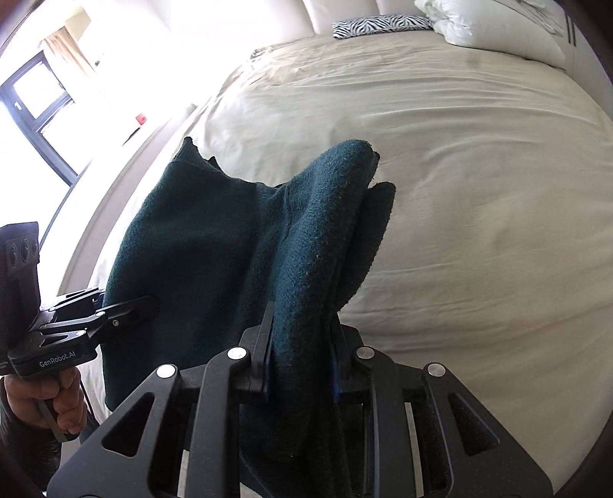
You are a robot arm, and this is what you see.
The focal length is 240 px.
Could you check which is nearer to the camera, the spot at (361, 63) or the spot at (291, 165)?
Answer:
the spot at (291, 165)
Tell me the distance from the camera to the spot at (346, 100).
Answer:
approximately 58.1 cm
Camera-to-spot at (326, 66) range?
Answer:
approximately 83.0 cm
